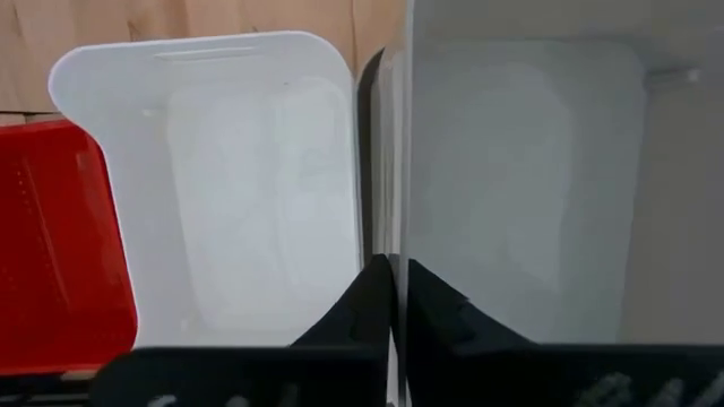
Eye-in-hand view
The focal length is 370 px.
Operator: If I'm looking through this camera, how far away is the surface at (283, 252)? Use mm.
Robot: 289 mm or so.
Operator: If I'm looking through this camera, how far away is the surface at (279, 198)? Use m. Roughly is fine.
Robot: Estimated at 0.28 m.
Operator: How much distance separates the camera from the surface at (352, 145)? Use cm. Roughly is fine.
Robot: The depth is 27 cm.
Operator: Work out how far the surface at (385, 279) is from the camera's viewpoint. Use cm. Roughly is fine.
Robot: About 9 cm.
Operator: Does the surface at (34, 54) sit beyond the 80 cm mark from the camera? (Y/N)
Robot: N
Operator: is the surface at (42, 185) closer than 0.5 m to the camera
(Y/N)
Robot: Y
